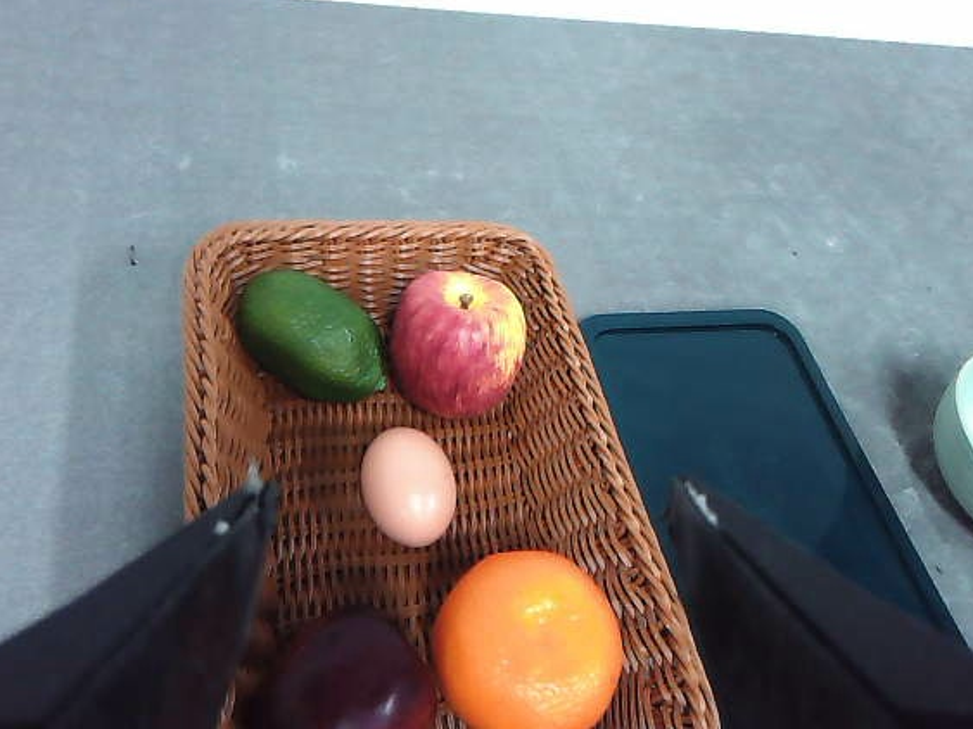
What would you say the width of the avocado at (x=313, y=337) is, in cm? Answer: about 5.4 cm
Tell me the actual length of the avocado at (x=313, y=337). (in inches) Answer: about 3.4 in
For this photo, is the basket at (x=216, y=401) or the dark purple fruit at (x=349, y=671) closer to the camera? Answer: the dark purple fruit
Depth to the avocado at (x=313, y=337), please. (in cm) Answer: about 38.4 cm
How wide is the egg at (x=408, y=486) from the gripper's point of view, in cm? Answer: about 4.3 cm
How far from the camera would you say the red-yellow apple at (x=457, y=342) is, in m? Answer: about 0.378 m
